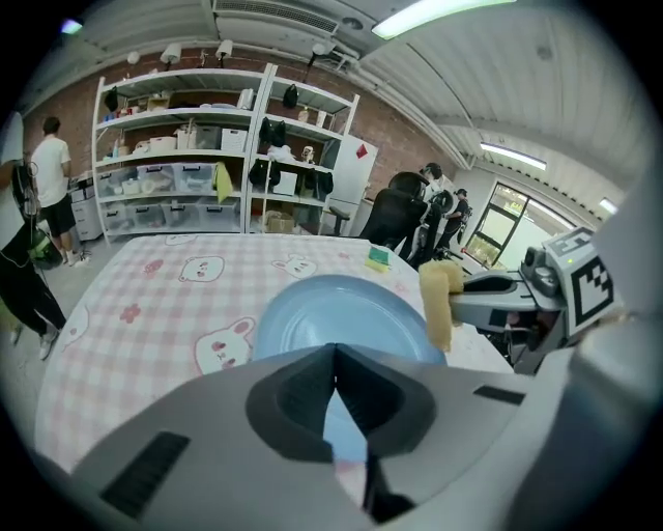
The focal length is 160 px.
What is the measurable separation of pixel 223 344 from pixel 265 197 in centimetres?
169.2

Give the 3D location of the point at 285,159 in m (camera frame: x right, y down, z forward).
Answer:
(-0.487, -1.143, 1.428)

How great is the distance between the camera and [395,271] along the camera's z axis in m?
0.429

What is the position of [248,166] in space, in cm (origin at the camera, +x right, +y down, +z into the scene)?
(-85.3, -103.3, 132.9)

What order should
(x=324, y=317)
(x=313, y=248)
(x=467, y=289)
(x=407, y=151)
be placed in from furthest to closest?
(x=407, y=151), (x=313, y=248), (x=324, y=317), (x=467, y=289)

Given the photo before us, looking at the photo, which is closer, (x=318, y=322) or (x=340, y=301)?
(x=318, y=322)

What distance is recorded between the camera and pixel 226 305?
195 mm

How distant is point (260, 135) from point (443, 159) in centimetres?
403.5

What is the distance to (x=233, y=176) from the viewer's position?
1.516 meters

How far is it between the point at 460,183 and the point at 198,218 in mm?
5586

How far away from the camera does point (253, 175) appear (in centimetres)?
137.6

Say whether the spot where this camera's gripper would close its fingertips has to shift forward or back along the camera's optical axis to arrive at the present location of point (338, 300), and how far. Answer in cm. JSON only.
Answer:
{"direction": "forward", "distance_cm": 14.2}

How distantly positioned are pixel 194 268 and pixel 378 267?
1.336 ft

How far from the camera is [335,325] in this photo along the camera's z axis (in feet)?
0.720

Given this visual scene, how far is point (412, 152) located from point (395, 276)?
3.497m

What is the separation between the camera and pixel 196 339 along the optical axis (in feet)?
0.461

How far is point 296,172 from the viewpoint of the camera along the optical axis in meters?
1.776

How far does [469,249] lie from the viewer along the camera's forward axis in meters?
3.387

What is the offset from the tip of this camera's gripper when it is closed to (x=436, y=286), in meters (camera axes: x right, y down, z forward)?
(0.093, -0.035, 0.024)

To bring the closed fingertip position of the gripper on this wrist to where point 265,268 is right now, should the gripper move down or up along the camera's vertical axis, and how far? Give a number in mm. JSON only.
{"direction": "up", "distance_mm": 52}

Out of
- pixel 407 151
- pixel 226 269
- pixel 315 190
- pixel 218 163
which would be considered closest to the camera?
pixel 226 269

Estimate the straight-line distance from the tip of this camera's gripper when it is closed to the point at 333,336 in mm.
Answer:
104

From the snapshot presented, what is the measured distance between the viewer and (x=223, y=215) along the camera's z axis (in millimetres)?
1471

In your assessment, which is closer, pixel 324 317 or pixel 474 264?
pixel 324 317

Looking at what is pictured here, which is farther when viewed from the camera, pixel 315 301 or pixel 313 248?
pixel 313 248

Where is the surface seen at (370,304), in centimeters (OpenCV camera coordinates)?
(6.7, 6.5, 26.4)

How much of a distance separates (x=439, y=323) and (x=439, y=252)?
1.208 metres
